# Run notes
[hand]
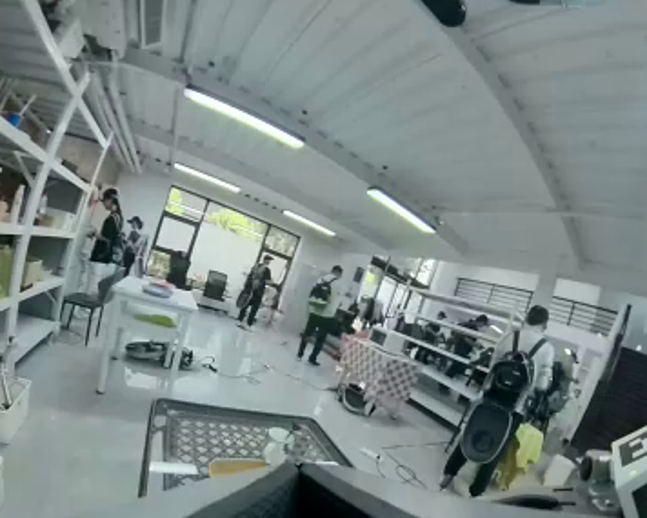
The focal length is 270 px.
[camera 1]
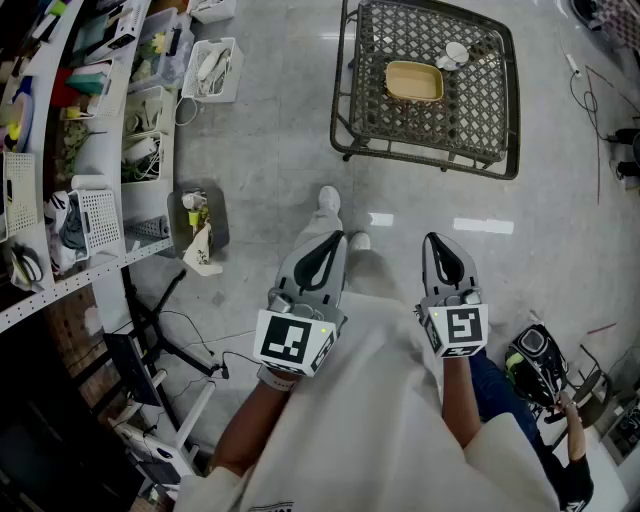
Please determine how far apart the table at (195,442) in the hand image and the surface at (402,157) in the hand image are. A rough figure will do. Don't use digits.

three hundred thirty-three centimetres

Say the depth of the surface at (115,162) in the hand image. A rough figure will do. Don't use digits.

four hundred fifty-one centimetres

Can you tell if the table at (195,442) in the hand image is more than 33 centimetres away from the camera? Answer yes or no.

yes

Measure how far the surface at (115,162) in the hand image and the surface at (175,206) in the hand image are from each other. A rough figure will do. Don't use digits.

one hundred forty-seven centimetres

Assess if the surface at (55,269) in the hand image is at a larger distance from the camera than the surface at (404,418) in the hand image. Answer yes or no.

no

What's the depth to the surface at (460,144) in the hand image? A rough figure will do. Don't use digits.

two hundred fifty-eight centimetres

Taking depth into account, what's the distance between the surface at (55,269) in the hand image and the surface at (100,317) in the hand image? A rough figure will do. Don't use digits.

eighty-four centimetres

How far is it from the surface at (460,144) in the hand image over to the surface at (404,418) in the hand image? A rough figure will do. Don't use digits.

three hundred twenty-five centimetres

